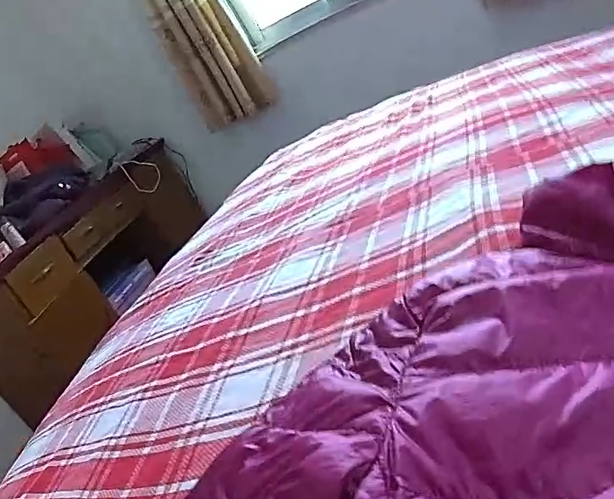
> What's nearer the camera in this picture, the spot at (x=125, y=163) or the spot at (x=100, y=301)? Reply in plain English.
I'd say the spot at (x=100, y=301).
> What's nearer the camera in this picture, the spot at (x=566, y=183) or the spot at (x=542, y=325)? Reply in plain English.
I'd say the spot at (x=542, y=325).
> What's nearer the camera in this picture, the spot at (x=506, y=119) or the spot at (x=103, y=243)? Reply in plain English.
I'd say the spot at (x=506, y=119).
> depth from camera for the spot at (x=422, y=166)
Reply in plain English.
The depth is 61.3 centimetres.
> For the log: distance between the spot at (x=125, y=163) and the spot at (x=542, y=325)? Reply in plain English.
Roughly 212.3 centimetres.
